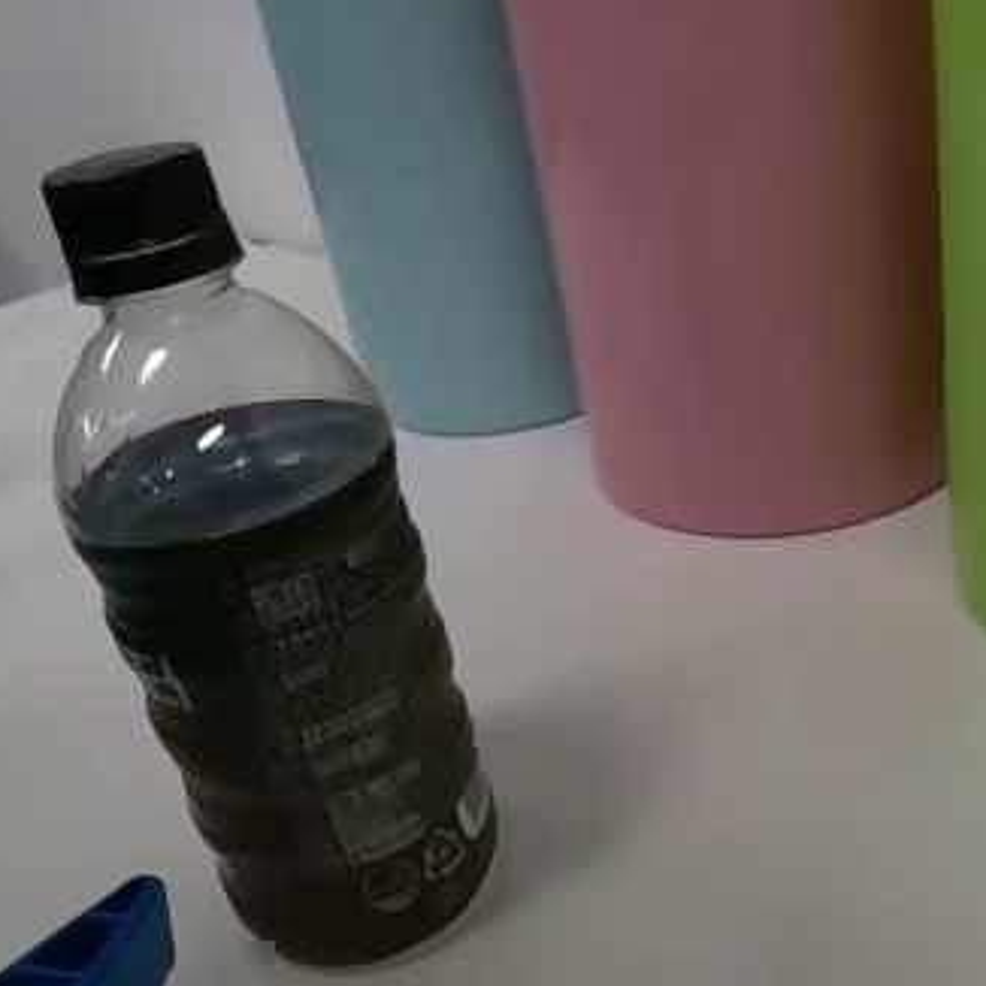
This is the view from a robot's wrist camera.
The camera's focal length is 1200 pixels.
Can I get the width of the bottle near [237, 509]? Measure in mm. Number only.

65

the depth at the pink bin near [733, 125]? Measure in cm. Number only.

35.6

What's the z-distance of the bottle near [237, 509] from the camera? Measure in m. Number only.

0.227

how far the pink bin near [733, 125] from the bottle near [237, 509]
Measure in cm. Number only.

20.8

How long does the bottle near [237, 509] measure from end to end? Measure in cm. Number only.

18.5

